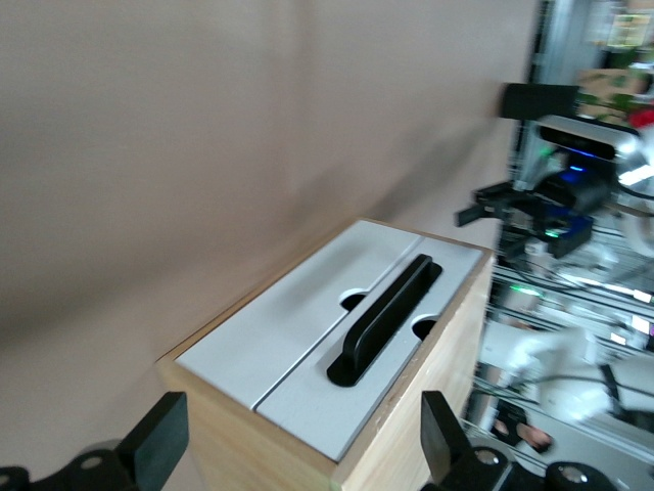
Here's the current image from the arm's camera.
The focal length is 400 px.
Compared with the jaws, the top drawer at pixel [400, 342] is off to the right.
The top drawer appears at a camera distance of 36.7 cm.
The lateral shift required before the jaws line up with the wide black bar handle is 6.5 cm to the right.
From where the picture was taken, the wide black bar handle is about 37.3 cm away.
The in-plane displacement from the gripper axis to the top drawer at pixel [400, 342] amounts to 7.5 cm to the right and 4.1 cm down.
